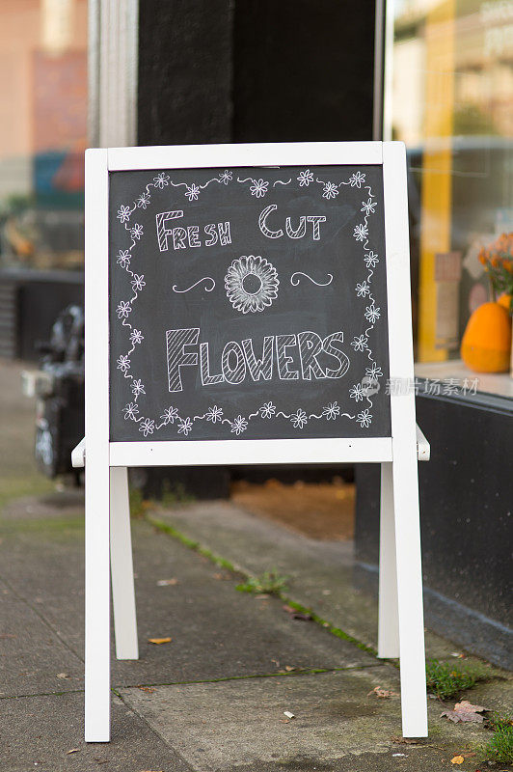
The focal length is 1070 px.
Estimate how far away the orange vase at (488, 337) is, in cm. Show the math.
Endpoints: (486, 302), (486, 374)
True size ≈ 32.8 cm
Size in pixels = 374 - 302 = 72 px
Distance from the camera = focal length * true size / size in pixels = 1070 * 32.8 / 72 = 487.4 cm
